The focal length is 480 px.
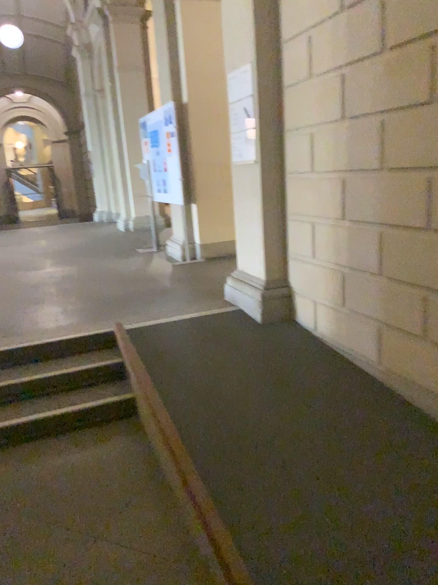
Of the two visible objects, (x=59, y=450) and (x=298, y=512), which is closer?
(x=298, y=512)

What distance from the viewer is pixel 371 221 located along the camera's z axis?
271cm

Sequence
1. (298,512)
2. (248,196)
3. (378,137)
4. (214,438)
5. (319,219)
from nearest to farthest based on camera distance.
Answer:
1. (298,512)
2. (214,438)
3. (378,137)
4. (319,219)
5. (248,196)

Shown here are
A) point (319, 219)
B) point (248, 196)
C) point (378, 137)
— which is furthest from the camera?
point (248, 196)

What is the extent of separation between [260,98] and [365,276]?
1.53 metres

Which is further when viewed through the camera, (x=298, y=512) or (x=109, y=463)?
(x=109, y=463)

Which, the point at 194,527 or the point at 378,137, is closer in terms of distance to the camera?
the point at 194,527

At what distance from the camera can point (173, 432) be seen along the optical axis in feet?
7.65

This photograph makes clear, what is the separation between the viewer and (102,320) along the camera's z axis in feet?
13.1

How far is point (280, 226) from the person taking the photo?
143 inches

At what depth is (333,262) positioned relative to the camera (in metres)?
3.16

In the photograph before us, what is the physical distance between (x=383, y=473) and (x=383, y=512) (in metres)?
0.23

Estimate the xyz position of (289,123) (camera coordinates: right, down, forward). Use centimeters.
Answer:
(50, -113, 337)

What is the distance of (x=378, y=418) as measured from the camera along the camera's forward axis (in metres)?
2.45

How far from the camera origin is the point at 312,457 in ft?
7.17

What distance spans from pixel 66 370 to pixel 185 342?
2.75 ft

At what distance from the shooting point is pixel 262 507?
191 centimetres

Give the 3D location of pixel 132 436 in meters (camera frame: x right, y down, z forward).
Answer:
(-0.52, 0.91, 2.92)

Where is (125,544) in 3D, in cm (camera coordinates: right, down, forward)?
(-40, 110, 207)

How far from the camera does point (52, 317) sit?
4141 millimetres

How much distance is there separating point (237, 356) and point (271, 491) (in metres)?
1.25

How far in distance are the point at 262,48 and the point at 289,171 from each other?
0.87 m

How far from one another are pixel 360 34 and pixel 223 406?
212cm
